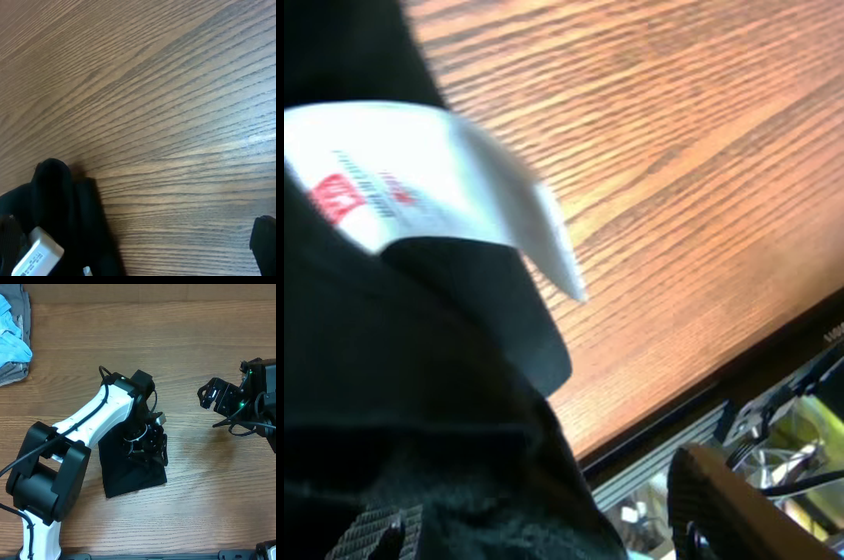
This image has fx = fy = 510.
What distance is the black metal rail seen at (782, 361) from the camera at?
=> Around 12.7 inches.
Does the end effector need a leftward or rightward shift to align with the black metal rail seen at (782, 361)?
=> Right, as far as I can tell.
